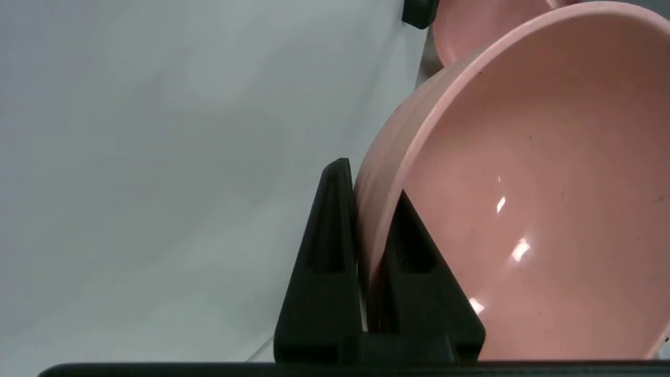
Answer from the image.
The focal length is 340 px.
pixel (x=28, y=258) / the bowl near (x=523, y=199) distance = 22.8cm
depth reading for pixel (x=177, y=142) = 17.4cm
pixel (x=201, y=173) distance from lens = 19.9cm
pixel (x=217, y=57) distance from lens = 16.1cm
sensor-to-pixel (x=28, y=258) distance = 15.3cm
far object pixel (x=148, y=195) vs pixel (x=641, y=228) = pixel (x=148, y=195)
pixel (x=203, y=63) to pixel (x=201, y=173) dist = 6.6cm
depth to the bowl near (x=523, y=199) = 16.2cm
